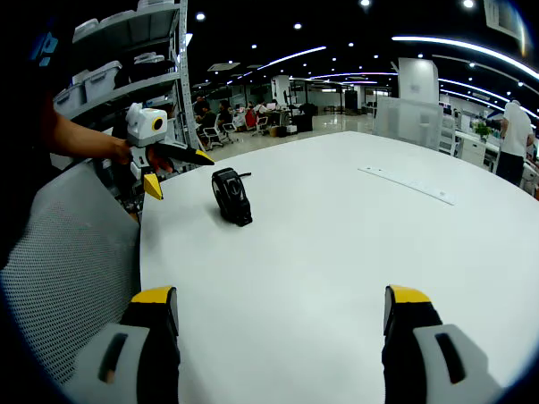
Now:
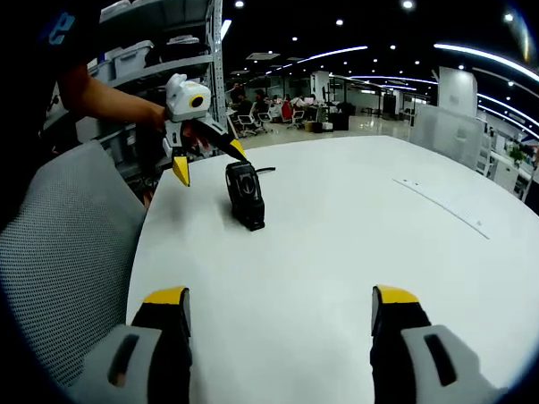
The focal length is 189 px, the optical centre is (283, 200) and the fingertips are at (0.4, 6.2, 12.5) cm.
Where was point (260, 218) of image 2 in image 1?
[247, 214]
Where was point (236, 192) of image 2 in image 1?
[224, 195]
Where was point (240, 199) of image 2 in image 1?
[229, 201]
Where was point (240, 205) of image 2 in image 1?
[229, 206]
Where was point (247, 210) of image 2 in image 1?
[236, 210]
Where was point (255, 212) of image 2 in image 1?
[243, 210]
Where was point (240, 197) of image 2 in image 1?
[228, 199]
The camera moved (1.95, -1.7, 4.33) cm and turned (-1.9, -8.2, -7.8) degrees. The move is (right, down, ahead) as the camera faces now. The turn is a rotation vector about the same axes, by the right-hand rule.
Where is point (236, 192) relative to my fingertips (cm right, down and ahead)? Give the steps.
Match in image 1: (224, 195)
Lens distortion: small
Without the rotation = (224, 195) rotated by (1.9, 8.2, 7.8) degrees = (254, 183)
Shift in x = 254 - 236 = 18 px
Pixels from centre = 254 - 283 = -29 px
Depth = (focal length · move right - pixels from centre · move ahead) / shift = (189 · 1.95 - (-29) · 4.33) / 18 = (368.55 - (-125.57)) / 18 = 494.12 / 18 = 27.5 cm
Right of the camera ≈ -7.0 cm
Down from the camera ≈ -1.2 cm
Offset = (right, down, depth) - fingertips = (-7.0, -1.2, 27.5) - (0.4, 6.2, 12.5) = (-7.4, -7.4, 15.0) cm
Would the fingertips close on that exact spot? no
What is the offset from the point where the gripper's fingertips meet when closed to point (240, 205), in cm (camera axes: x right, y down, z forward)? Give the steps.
Match in image 1: (229, 206)
Lens distortion: small
Without the rotation = (229, 206) rotated by (1.9, 8.2, 7.8) degrees = (257, 194)
Shift in x = 257 - 240 = 17 px
Pixels from centre = 257 - 283 = -26 px
Depth = (focal length · move right - pixels from centre · move ahead) / shift = (189 · 1.95 - (-26) · 4.33) / 17 = (368.55 - (-112.58)) / 17 = 481.13 / 17 = 28.3 cm
Right of the camera = (x - centre x) · depth / focal length = (240 - 283) · 28.3 / 189 = -6.4 cm
Down from the camera = (y - centre y) · depth / focal length = (205 - 200) · 28.3 / 189 = 0.7 cm
Offset = (right, down, depth) - fingertips = (-6.4, 0.7, 28.3) - (0.4, 6.2, 12.5) = (-6.8, -5.5, 15.8) cm
Would the fingertips close on that exact spot? no
